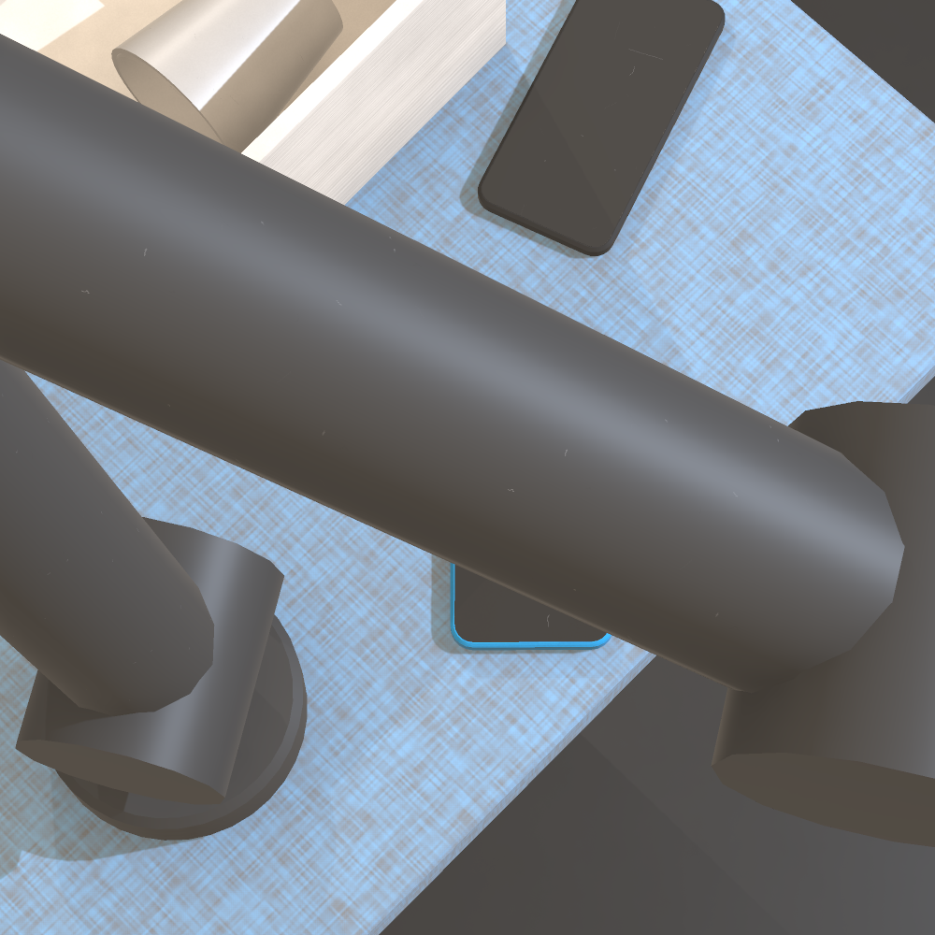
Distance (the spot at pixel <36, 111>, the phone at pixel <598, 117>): 0.70 m
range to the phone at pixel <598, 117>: 1.28 m
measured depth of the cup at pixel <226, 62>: 1.21 m
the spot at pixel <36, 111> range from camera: 0.60 m
